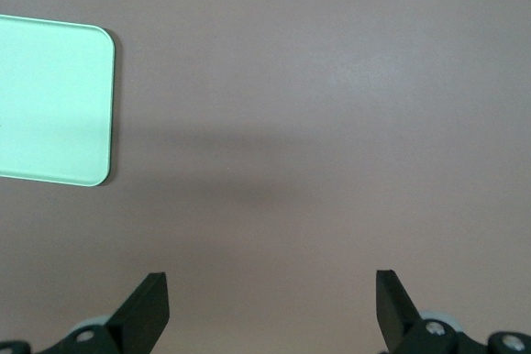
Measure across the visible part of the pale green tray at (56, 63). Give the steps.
True span ≈ 26.6 cm
Edge pixels: (52, 181), (57, 22)
Span in pixels = sqrt((57 - 52)^2 + (181 - 22)^2) = 159 px
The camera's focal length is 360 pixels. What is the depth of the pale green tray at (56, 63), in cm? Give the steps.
Distance from the camera = focal length * true span / span in pixels = 360 * 26.6 / 159 = 60.2 cm
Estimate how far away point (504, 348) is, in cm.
9.3
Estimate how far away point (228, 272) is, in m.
0.627
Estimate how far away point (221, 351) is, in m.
0.650
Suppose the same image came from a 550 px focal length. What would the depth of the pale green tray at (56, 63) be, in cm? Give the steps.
Distance from the camera = focal length * true span / span in pixels = 550 * 26.6 / 159 = 92.0 cm
